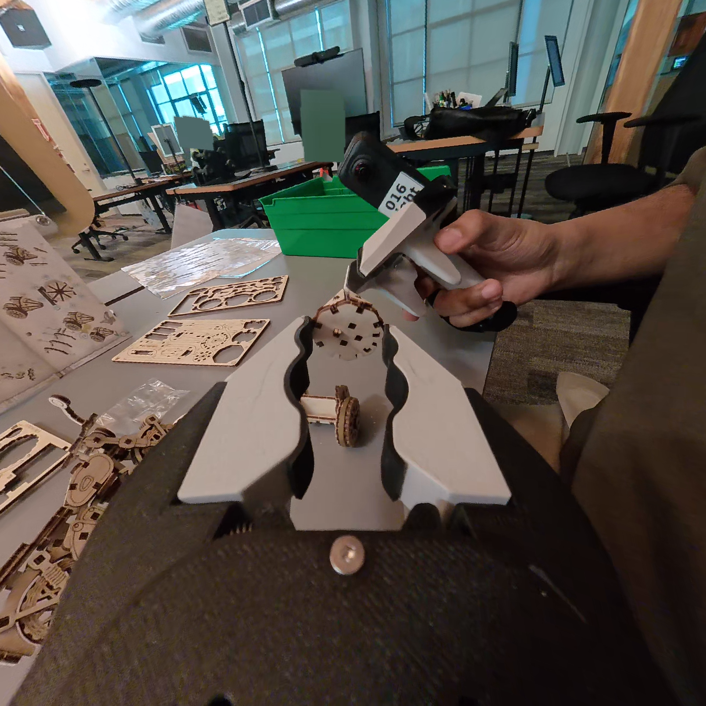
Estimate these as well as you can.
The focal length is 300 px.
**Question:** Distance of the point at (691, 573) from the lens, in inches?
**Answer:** 4.7 inches

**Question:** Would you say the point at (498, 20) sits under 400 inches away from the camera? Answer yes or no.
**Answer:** yes

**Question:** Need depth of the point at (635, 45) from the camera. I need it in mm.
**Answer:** 1694 millimeters

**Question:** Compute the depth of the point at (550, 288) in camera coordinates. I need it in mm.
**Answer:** 263 millimeters

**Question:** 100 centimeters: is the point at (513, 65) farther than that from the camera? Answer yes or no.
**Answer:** yes

